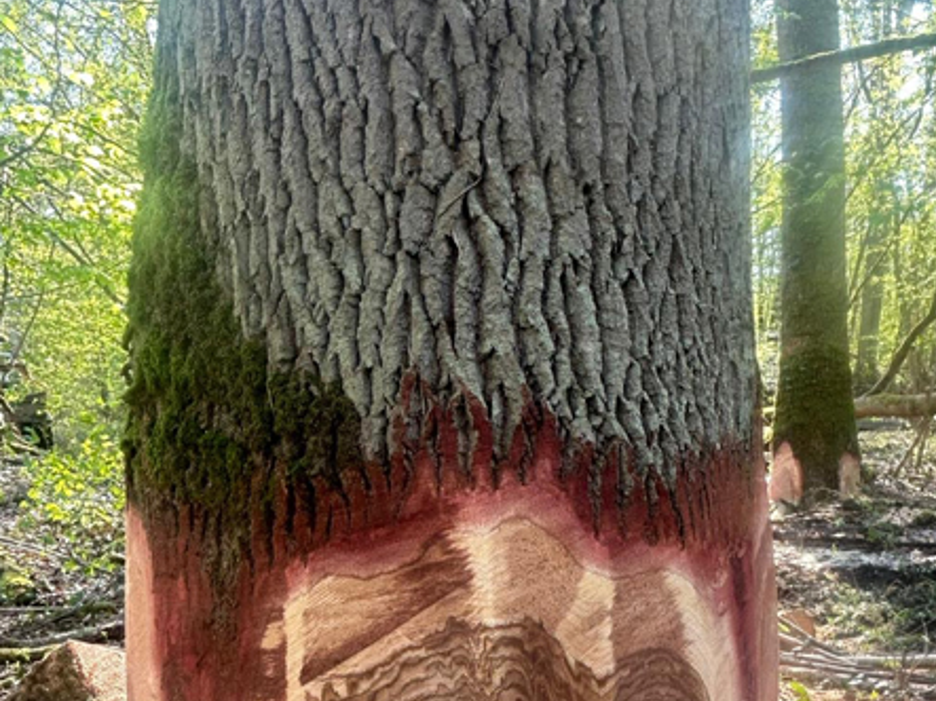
Input: distance camera the tree base at column 459, row 676
A rough figure will do. Tell me briefly.
Output: Roughly 5 feet from the viewpoint.
